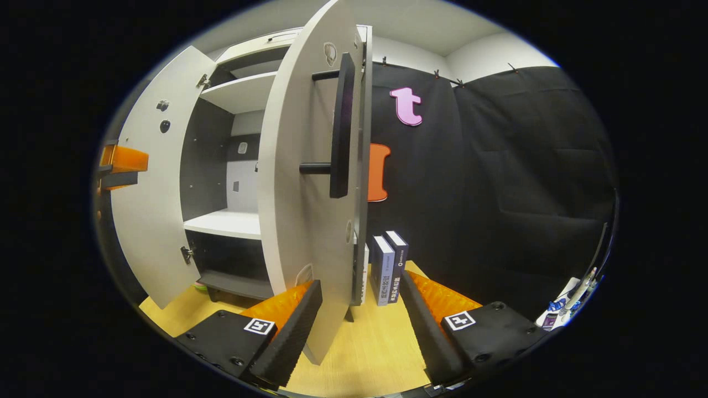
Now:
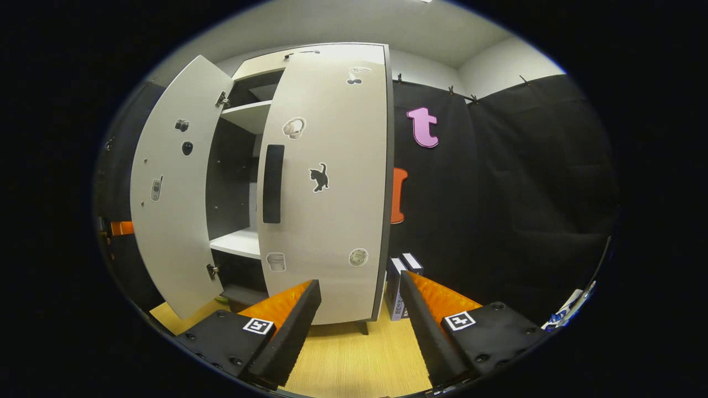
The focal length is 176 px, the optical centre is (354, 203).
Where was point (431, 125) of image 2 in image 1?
[415, 104]
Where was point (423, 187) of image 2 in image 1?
[406, 165]
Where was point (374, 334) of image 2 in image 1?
[360, 321]
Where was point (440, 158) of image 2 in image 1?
[424, 136]
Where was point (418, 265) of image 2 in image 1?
[403, 243]
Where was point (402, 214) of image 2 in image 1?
[385, 191]
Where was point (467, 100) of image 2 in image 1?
[452, 84]
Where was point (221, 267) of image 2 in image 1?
[197, 250]
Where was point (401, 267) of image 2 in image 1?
[385, 247]
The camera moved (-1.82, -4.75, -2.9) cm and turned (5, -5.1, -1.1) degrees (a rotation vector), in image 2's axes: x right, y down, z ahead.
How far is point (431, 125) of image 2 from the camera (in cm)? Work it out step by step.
Match in image 1: (415, 104)
Lens distortion: too large to triangulate
Depth by eye ≈ 90.1 cm
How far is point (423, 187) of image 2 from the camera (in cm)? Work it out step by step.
Match in image 1: (406, 165)
Lens distortion: too large to triangulate
Depth by eye ≈ 90.4 cm
